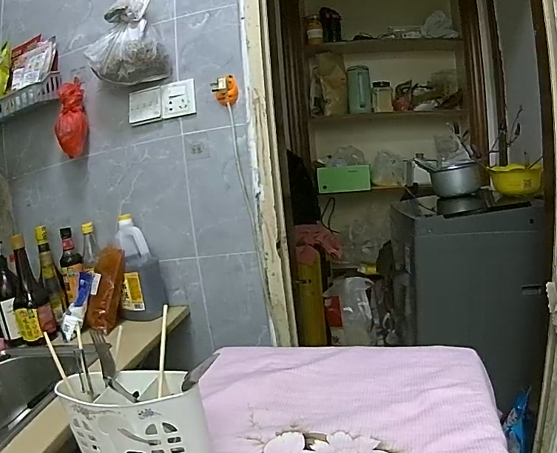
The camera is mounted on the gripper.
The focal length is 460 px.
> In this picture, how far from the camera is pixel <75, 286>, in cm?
Its depth is about 107.6 centimetres.
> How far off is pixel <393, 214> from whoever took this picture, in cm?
Its depth is about 167.8 centimetres.
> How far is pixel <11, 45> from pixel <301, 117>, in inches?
Approximately 56.3 inches.
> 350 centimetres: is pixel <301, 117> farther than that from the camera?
No.
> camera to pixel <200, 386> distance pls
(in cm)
Maybe 66.2 centimetres.
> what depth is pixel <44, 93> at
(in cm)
Around 100.7 centimetres.
